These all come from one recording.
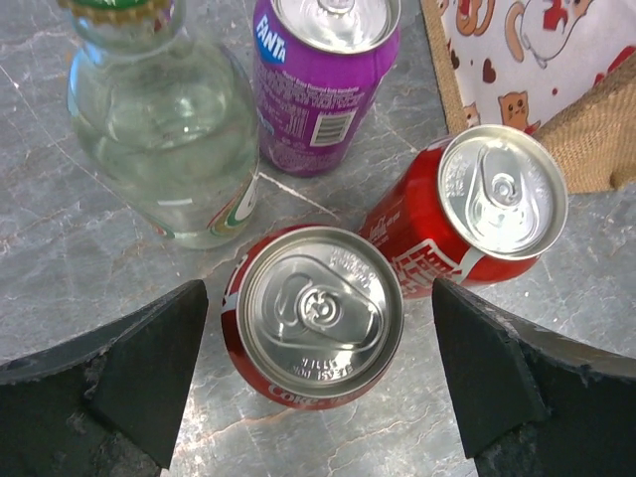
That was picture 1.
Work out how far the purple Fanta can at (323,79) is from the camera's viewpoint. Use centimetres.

I'd say 15.7 cm.

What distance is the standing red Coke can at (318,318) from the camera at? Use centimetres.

Its depth is about 12.3 cm.

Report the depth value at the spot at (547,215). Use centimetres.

The depth is 14.9 cm.

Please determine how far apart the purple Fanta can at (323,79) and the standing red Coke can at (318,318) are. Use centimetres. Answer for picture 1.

Roughly 9.6 cm.

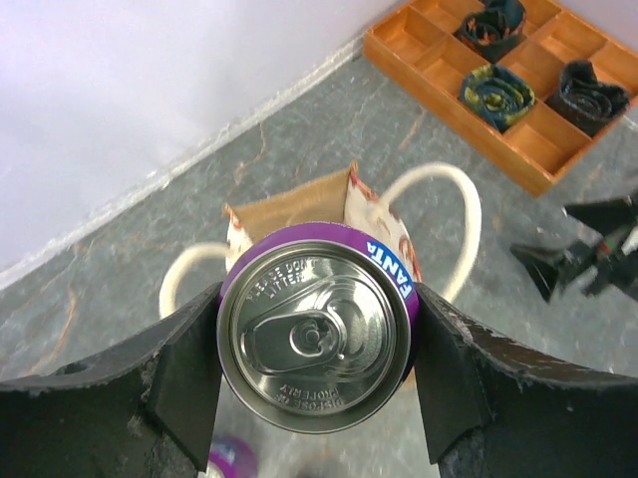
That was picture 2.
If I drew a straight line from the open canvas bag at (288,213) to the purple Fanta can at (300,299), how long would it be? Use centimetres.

It's about 26.6 cm.

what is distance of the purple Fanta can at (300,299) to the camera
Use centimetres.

Close to 10.9 cm.

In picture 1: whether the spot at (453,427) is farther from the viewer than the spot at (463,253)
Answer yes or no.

yes

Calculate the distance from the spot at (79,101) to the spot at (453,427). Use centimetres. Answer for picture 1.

roughly 24.5 cm

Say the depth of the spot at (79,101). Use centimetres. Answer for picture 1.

Looks like 11.2 cm.

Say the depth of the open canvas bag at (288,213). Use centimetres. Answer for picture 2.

About 37.0 cm from the camera.

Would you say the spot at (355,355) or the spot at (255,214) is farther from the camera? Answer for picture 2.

I think the spot at (255,214).

